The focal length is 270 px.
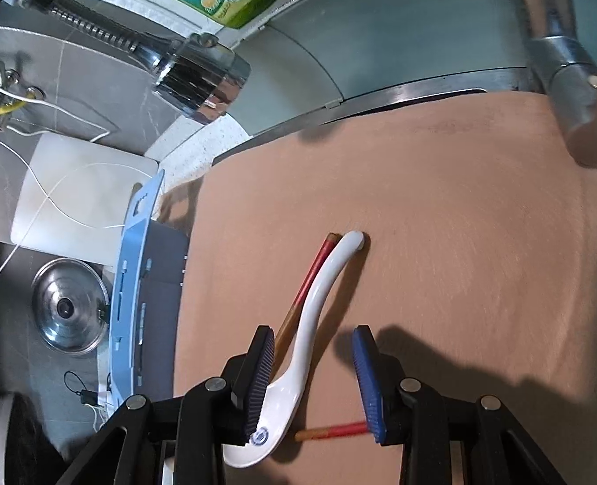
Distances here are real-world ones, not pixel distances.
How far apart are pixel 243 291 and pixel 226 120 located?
305 millimetres

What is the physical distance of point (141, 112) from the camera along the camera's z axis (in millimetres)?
421

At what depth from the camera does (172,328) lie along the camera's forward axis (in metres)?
0.303

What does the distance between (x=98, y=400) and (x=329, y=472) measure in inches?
36.67

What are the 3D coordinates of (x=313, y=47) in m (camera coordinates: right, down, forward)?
(0.010, -0.158, 0.179)

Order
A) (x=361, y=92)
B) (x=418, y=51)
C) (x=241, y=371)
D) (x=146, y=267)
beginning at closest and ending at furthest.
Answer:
(x=241, y=371)
(x=418, y=51)
(x=361, y=92)
(x=146, y=267)

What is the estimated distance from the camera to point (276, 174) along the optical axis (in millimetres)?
218

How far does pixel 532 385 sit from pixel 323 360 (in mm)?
114

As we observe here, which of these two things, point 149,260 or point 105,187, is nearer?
point 149,260

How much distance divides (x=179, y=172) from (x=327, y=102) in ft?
1.146

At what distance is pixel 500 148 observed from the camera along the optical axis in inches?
4.05

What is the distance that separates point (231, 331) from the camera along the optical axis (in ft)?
0.694

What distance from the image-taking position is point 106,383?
64.2cm

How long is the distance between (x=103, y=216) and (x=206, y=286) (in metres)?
0.464

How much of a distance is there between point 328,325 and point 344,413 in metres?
0.052

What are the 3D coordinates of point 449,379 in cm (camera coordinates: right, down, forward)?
(6.8, 6.1, 9.8)

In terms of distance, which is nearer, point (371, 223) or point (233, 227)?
point (371, 223)

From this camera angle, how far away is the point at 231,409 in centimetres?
6.9

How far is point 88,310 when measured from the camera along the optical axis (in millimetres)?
632

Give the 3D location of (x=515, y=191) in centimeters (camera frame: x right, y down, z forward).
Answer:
(10.0, -2.6, 9.5)

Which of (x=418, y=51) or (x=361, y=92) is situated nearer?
(x=418, y=51)

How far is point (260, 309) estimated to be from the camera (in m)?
0.191

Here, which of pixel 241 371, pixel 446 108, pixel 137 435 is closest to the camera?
pixel 137 435
